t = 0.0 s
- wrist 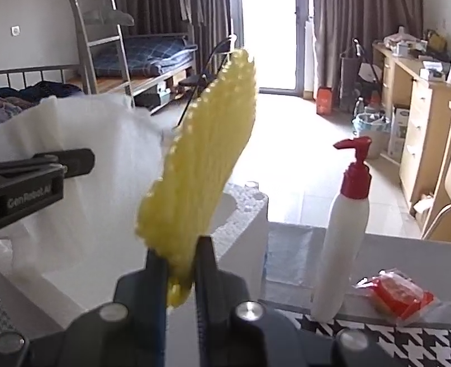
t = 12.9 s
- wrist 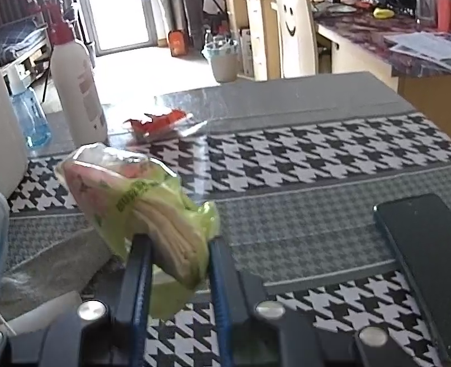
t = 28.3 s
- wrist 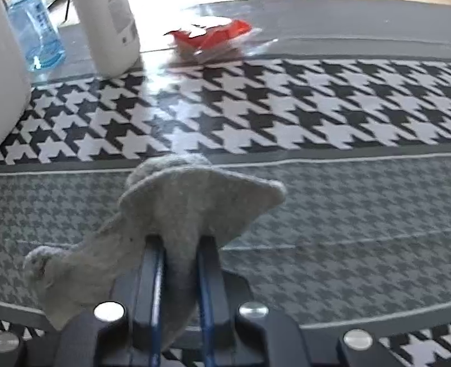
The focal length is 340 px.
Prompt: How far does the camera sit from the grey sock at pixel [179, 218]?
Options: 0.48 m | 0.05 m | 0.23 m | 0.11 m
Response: 0.11 m

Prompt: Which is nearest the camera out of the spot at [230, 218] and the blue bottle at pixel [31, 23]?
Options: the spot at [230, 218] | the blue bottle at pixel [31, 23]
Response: the spot at [230, 218]

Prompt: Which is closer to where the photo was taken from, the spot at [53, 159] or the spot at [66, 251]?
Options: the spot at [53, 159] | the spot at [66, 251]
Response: the spot at [66, 251]

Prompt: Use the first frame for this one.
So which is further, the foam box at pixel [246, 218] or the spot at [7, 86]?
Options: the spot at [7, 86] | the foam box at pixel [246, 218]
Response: the spot at [7, 86]

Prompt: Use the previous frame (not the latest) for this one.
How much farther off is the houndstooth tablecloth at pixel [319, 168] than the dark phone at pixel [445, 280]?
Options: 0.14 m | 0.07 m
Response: 0.14 m

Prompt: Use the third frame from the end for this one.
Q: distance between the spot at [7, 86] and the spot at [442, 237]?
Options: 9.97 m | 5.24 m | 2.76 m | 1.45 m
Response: 2.76 m

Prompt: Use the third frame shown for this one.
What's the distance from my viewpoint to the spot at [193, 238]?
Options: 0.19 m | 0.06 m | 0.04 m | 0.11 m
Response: 0.11 m

